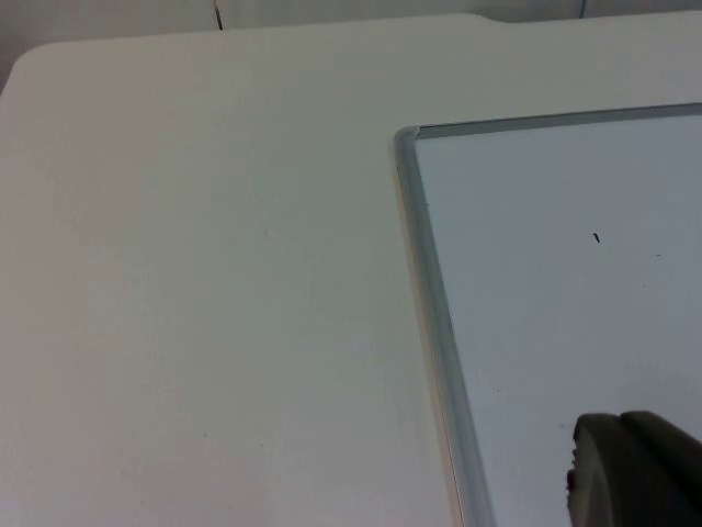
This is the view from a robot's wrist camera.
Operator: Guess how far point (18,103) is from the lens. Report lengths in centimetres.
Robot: 64.0
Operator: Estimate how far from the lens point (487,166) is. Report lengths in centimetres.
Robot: 57.3
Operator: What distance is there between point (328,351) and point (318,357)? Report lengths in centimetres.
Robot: 0.8
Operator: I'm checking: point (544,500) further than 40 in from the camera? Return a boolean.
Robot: false
